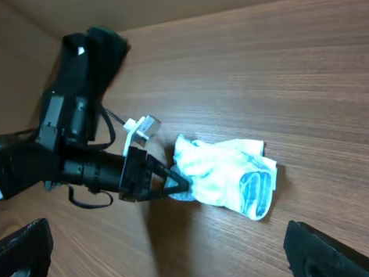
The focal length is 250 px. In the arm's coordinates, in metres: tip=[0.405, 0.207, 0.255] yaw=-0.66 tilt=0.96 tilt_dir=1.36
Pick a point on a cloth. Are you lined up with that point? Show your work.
Cloth: pixel (231, 175)
Where the gripper would land, going straight down: (293, 242)
Offset right in the image ≈ -0.054 m
Offset up in the image ≈ 0.078 m
Image right, in the arm's axes = (cos(yaw), sin(yaw)) = (cos(-0.66), sin(-0.66)) = (0.790, -0.613)
Image up, in the arm's axes = (-sin(yaw), cos(yaw)) = (0.613, 0.790)
Move = offset right × image right + offset up × image up = -0.054 × (0.790, -0.613) + 0.078 × (0.613, 0.790) = (0.005, 0.095) m
Goal = tip + move = (0.405, 0.207) + (0.005, 0.095) = (0.410, 0.302) m
Length of the move = √(0.005² + 0.095²) = 0.095 m
Lined up (within 0.02 m)? 0.095 ≥ 0.02, so no
